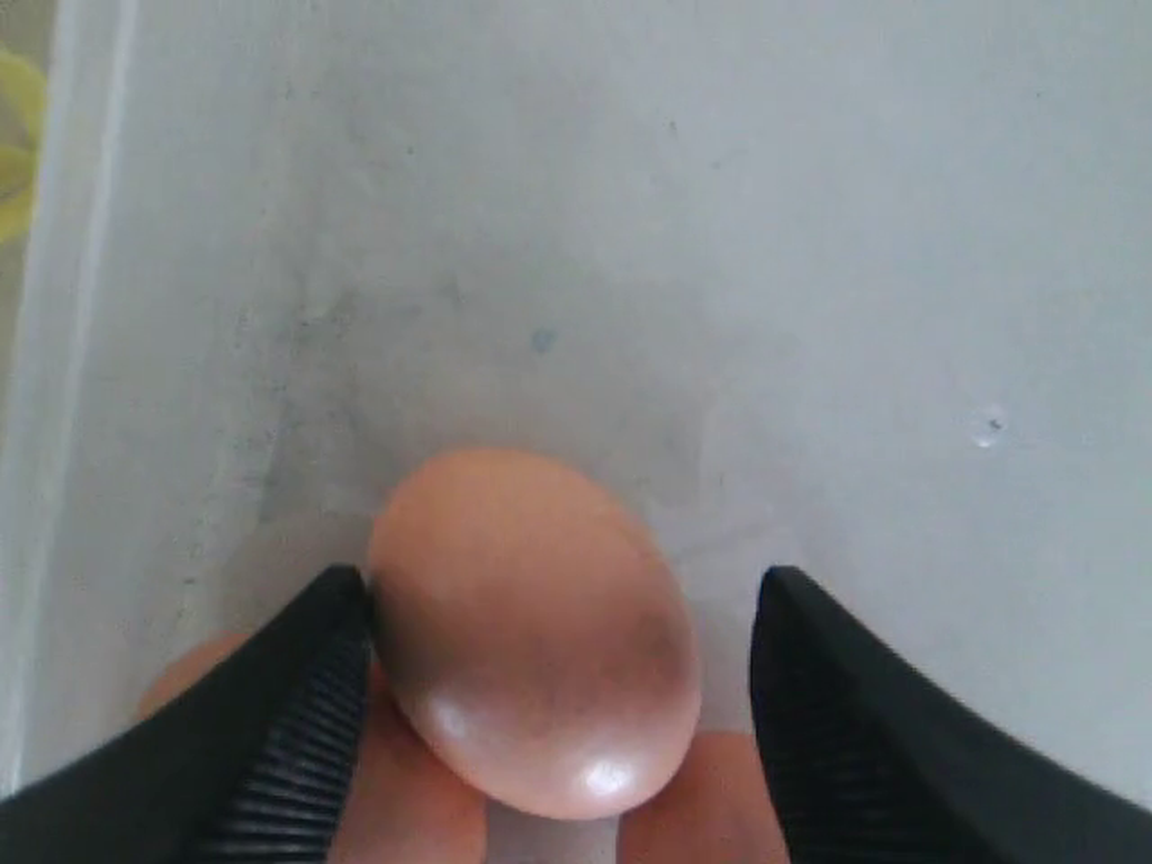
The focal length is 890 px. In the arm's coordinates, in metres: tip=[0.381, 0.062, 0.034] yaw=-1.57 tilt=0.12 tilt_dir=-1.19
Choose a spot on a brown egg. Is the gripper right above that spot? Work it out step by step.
Brown egg: at (531, 634)
Going straight down, the gripper lands at: (569, 628)
Error right in the picture ≈ -0.006 m
Error up in the picture ≈ 0.005 m
Picture right, in the arm's axes = (cos(yaw), sin(yaw)) = (cos(-1.57), sin(-1.57)) = (0.001, -1.000)
Picture up, in the arm's axes = (-sin(yaw), cos(yaw)) = (1.000, 0.001)
Move = error right × picture right + error up × picture up = -0.006 × (0.001, -1.000) + 0.005 × (1.000, 0.001) = (0.005, 0.006) m
Target = tip + move = (0.381, 0.062) + (0.005, 0.006) = (0.386, 0.068) m
Distance to move = √(0.005² + 0.006²) = 0.008 m
Lined up (within 0.02 m)? 0.008 < 0.02, so yes
